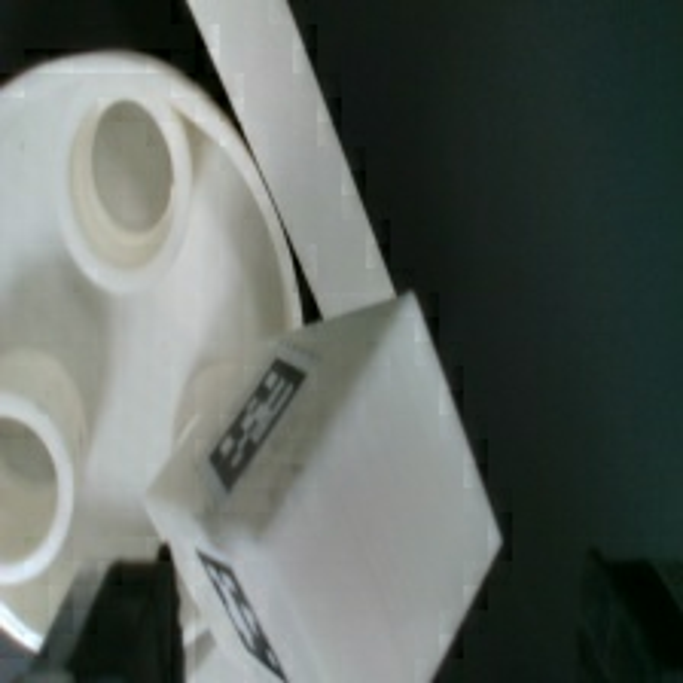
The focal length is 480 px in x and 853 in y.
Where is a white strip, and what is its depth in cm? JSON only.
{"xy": [282, 138], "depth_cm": 12.8}
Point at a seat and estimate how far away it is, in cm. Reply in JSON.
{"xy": [77, 291], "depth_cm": 14.4}
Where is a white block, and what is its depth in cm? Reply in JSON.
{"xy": [352, 489], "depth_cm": 7.7}
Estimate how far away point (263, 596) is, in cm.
8.0
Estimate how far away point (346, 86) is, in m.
0.159
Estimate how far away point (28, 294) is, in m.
0.140
